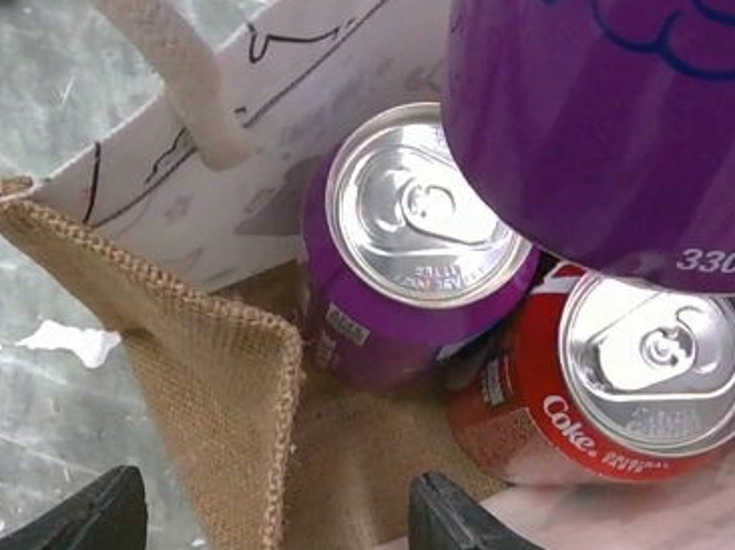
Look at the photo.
### Fingertips to the red Coke can at (x=633, y=376): how far?
[A] 19.3 cm
[B] 38.5 cm
[C] 9.6 cm
[D] 4.8 cm
C

### How far ahead, along the approach direction, is the purple can at (x=422, y=235) from the gripper fingers?
[A] 7.3 cm
[B] 12.1 cm
A

### Are the gripper and the purple can at (x=422, y=235) aligned to within 1.5 cm?
[A] No
[B] Yes
A

